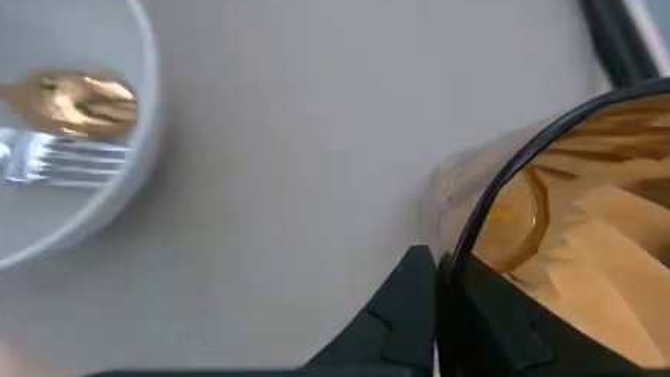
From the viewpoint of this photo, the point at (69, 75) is 27.0 cm away.
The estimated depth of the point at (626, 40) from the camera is 27.3 cm.
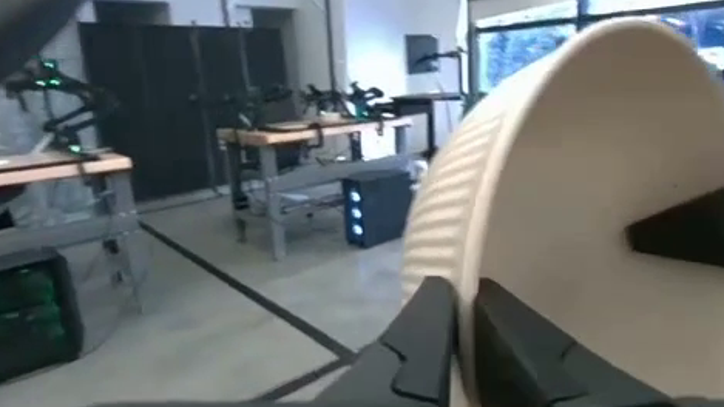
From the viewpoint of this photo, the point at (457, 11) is 509.7 cm away.
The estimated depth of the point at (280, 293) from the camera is 283.4 cm.
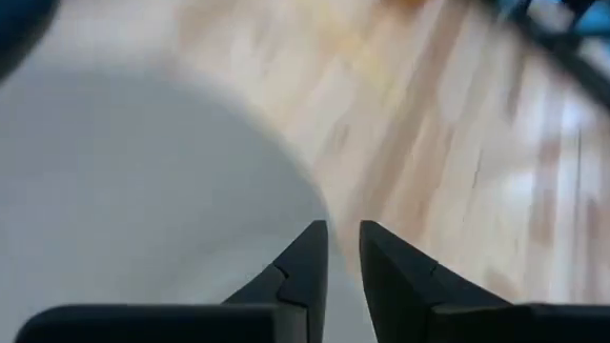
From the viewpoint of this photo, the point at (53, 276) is 21.1 cm away.
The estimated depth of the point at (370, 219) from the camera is 31.8 cm.
